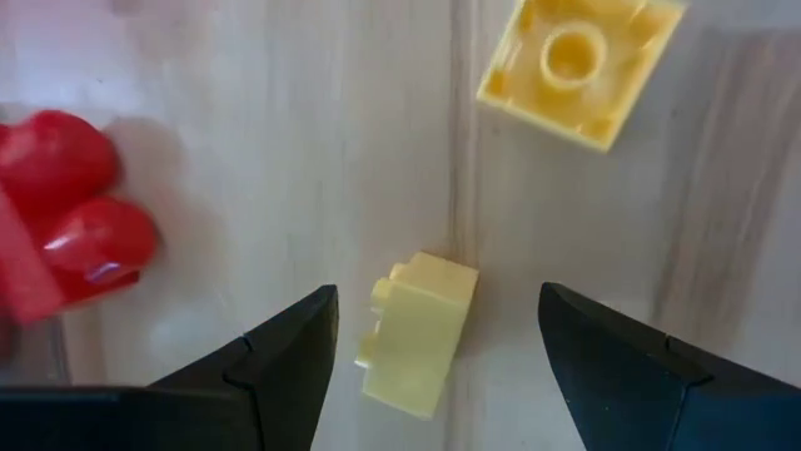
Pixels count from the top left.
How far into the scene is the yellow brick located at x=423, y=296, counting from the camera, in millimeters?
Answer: 100 mm
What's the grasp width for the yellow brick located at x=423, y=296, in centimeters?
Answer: 2 cm
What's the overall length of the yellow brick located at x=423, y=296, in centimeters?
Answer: 4 cm
